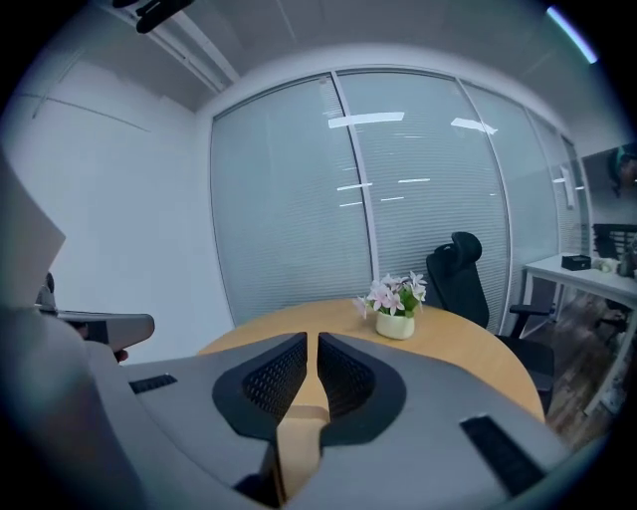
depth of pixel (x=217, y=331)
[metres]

0.952

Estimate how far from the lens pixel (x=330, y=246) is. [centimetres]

84.4

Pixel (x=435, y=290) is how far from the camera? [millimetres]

500

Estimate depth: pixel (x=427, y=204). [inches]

28.1

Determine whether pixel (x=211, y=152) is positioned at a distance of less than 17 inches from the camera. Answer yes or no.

no

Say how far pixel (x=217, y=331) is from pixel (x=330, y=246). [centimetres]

104.3

